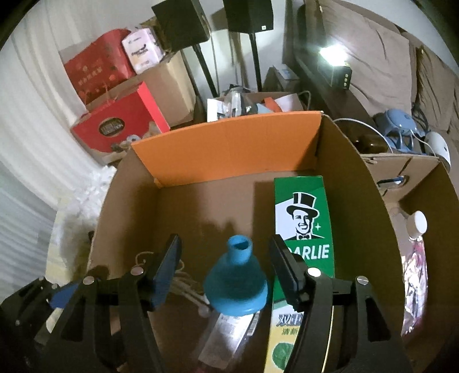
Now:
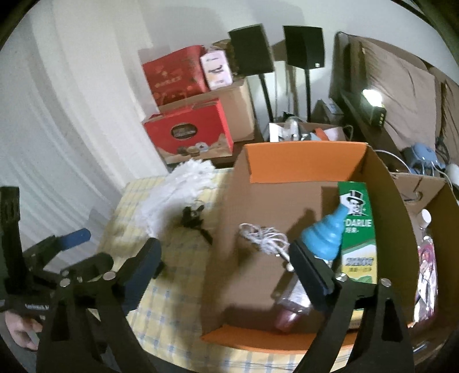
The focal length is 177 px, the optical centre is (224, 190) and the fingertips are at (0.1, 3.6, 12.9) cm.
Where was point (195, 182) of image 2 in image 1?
[98, 199]
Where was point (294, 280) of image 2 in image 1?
[207, 332]
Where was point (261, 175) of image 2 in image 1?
[169, 176]
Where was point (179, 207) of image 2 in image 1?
[85, 232]
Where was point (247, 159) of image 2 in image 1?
[140, 160]
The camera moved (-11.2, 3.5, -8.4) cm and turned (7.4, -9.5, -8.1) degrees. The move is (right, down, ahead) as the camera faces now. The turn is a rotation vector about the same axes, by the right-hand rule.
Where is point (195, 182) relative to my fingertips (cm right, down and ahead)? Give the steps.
Same point in image 1: (98, 199)
Lens distortion: too large to triangulate
Estimated depth ≈ 35.3 cm
Right of the camera ≈ -5.9 cm
Down from the camera ≈ -1.5 cm
Offset = (right, down, depth) − fingertips = (-5.9, -1.5, 35.3) − (0.1, 3.6, 12.9) = (-6.0, -5.1, 22.4) cm
Would the fingertips close on that exact spot? no
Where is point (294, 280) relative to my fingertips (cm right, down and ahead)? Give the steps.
Same point in image 1: (207, 332)
Lens distortion: too large to triangulate
Estimated depth ≈ 20.0 cm
Right of the camera ≈ 9.2 cm
Down from the camera ≈ 11.9 cm
Offset = (right, down, depth) − fingertips = (9.2, 11.9, 20.0) − (0.1, 3.6, 12.9) = (9.1, 8.3, 7.1) cm
Would the fingertips close on that exact spot? no
